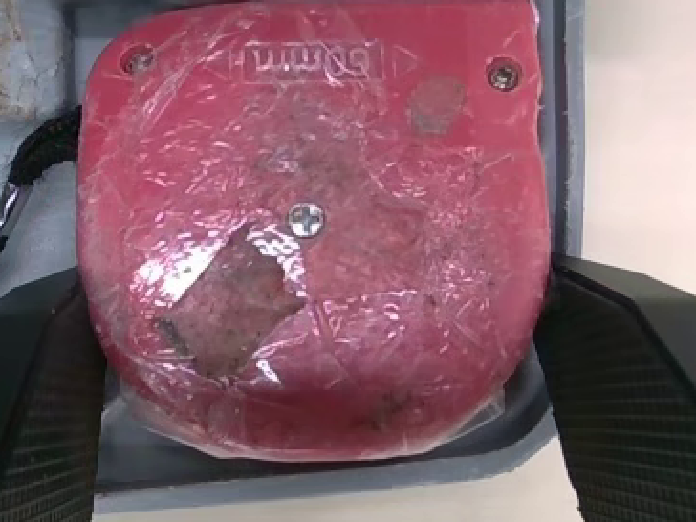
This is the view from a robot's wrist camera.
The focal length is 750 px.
### How wide should I open the fingers to get around the red tape measure in cm?
Around 5.7 cm across.

